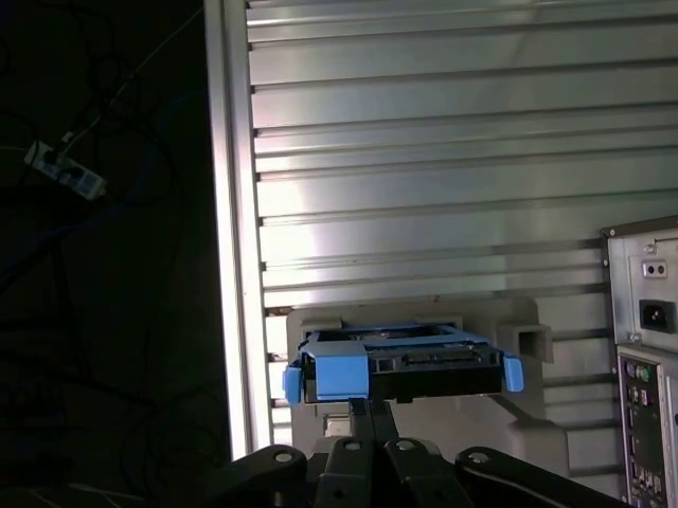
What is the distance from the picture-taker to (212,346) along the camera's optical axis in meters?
1.176

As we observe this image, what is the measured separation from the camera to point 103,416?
3.825 ft

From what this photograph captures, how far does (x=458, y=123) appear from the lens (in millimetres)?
371

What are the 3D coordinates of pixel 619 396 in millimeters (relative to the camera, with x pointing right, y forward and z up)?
(237, 351, -116)

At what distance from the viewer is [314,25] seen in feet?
1.225

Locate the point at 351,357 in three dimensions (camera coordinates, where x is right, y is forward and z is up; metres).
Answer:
(0.006, 0.207, -0.048)

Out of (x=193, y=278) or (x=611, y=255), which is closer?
(x=611, y=255)

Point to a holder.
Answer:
(519, 319)

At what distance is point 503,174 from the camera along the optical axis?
37.0cm

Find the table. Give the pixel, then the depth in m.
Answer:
[424,159], 0.370 m

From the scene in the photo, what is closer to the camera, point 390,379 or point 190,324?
point 390,379

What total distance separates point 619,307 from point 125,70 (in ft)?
4.367

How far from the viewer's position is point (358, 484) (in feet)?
0.296

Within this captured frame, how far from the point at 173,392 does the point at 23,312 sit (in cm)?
47.2

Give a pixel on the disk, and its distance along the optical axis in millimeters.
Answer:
(408, 365), 211 millimeters

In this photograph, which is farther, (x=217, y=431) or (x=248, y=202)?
(x=217, y=431)

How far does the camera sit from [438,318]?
339mm

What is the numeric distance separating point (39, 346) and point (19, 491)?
40.9cm

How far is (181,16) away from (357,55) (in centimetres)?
109.3

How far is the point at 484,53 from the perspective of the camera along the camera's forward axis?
1.226 feet
